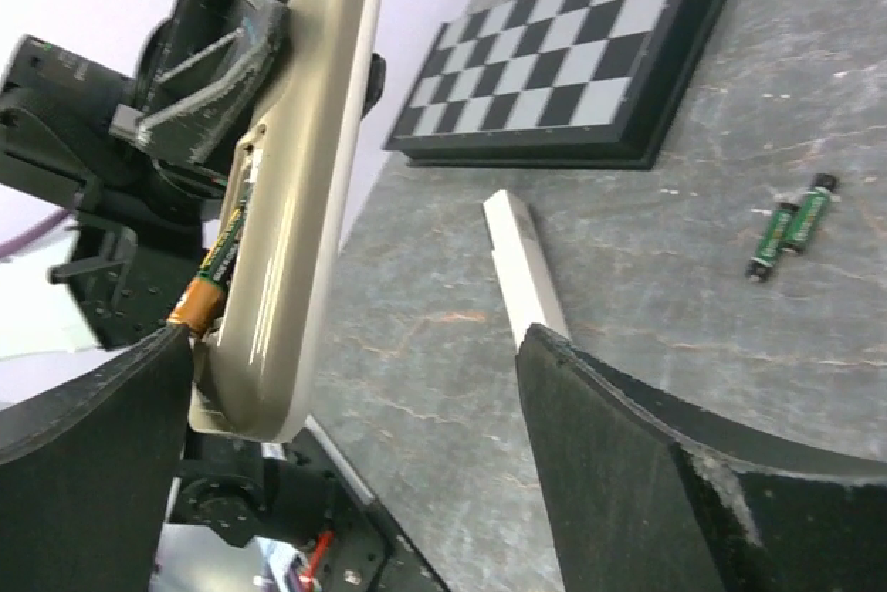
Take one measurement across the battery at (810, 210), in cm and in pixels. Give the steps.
True span ≈ 4.4 cm
Edges: (790, 252), (829, 174)
Span in pixels = √((829 - 790)² + (252 - 174)²) = 87 px
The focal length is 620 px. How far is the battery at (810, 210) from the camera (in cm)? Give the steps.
Distance from the camera = focal length · true span / span in pixels = 620 · 4.4 / 87 = 31.4 cm
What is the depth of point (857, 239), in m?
0.288
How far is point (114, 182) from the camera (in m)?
0.309
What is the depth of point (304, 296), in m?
0.138
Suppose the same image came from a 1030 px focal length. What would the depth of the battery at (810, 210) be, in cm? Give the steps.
Distance from the camera = focal length · true span / span in pixels = 1030 · 4.4 / 87 = 52.1 cm
